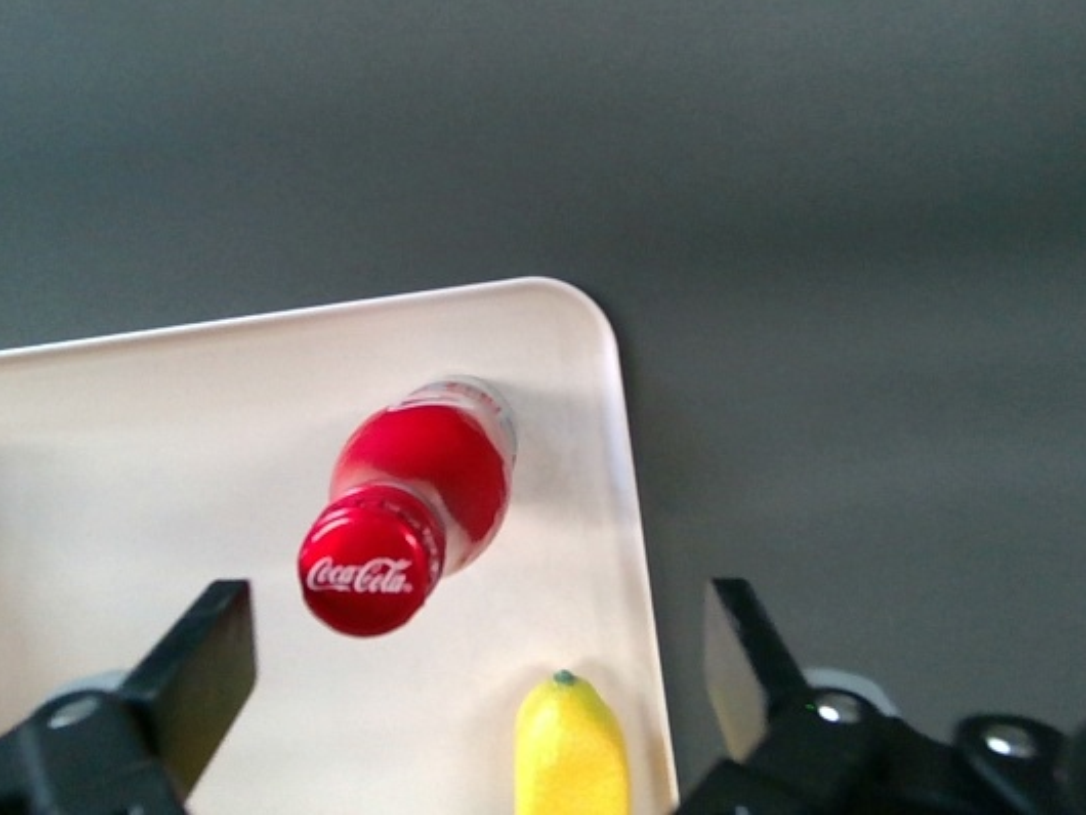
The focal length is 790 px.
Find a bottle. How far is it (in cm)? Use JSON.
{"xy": [406, 521], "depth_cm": 15.6}
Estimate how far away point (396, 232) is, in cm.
33.9
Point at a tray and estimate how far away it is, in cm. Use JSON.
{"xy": [105, 449], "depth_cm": 33.7}
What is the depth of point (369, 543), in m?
0.153
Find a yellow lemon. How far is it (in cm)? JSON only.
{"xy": [568, 750], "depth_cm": 29.8}
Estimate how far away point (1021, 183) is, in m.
0.339
